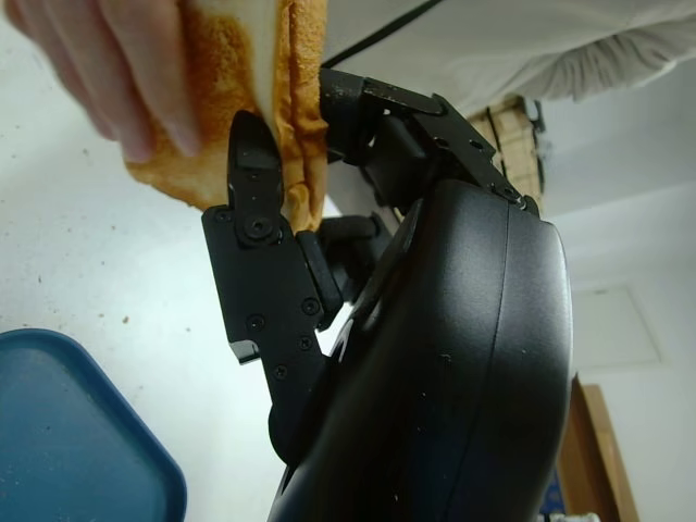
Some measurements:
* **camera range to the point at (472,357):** 57 millimeters
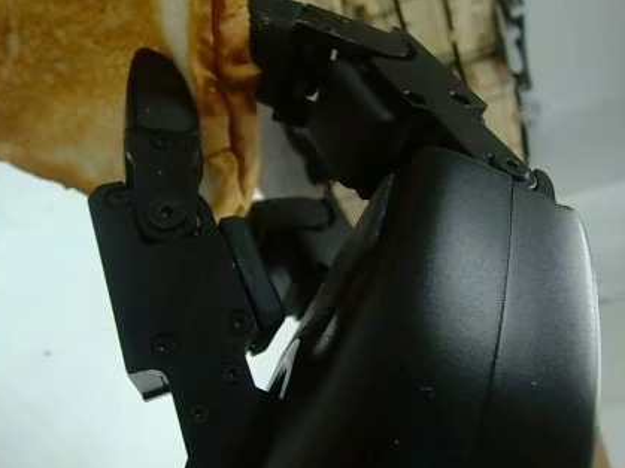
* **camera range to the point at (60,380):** 264 millimeters
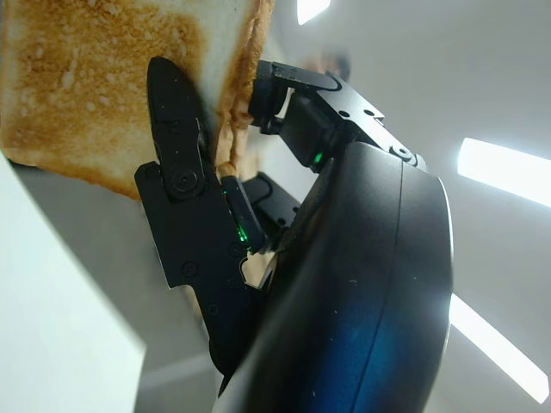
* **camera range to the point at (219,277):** 74 millimeters
